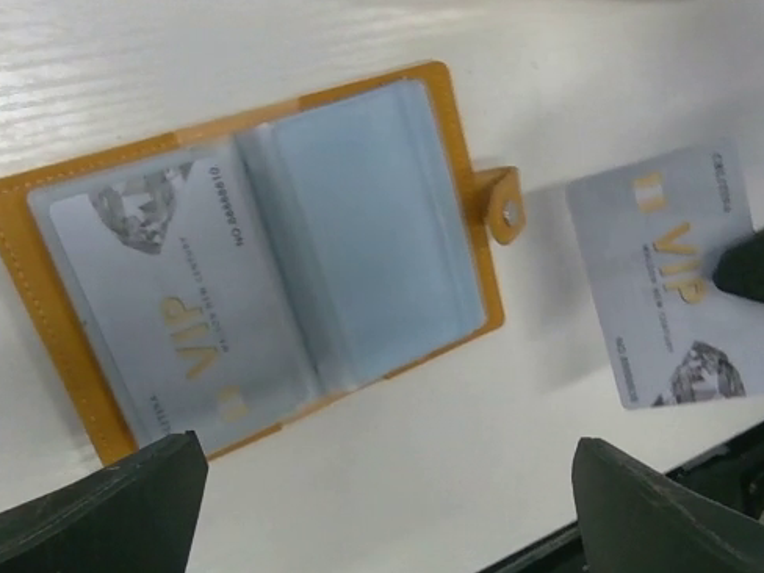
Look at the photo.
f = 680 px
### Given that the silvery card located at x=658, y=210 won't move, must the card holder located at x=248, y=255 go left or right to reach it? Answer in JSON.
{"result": "right"}

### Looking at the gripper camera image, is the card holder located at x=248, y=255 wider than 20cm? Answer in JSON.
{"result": false}

